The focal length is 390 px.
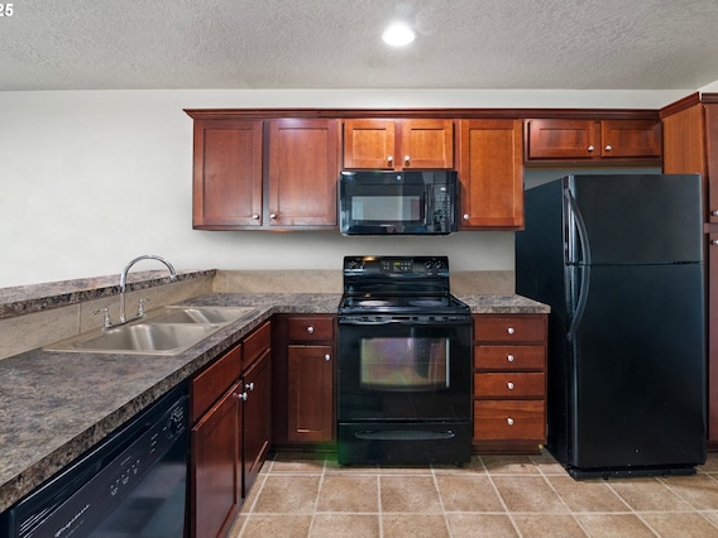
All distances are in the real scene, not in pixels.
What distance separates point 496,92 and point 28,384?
125 inches

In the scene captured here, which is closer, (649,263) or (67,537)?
(67,537)

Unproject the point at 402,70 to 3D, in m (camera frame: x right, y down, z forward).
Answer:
(0.29, -1.34, 2.65)

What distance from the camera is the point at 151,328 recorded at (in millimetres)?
1847

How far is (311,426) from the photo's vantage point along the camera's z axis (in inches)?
91.9

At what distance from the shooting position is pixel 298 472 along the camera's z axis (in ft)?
7.26

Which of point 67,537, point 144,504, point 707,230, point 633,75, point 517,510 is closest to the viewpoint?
point 67,537

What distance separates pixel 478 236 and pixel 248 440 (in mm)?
2090

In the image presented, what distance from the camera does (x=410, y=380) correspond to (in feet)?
7.41

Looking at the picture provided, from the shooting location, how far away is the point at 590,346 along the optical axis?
213cm

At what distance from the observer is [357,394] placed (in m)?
2.26

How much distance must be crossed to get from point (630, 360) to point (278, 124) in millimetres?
2519

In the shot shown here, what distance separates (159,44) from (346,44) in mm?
1124

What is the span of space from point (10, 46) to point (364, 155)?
2242 millimetres

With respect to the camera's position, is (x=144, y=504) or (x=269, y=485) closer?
(x=144, y=504)

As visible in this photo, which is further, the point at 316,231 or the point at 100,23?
the point at 316,231

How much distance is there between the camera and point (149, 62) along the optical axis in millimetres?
2581

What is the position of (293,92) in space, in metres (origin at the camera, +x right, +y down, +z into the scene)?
(-0.49, -1.34, 2.98)

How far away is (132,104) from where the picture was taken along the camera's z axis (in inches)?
118

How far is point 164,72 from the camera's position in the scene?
2.72m

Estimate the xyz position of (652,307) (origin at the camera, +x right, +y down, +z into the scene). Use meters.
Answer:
(1.60, 0.21, 2.14)

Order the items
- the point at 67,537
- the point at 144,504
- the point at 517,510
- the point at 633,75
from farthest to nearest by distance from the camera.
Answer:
1. the point at 633,75
2. the point at 517,510
3. the point at 144,504
4. the point at 67,537

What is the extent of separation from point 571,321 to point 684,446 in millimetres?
917
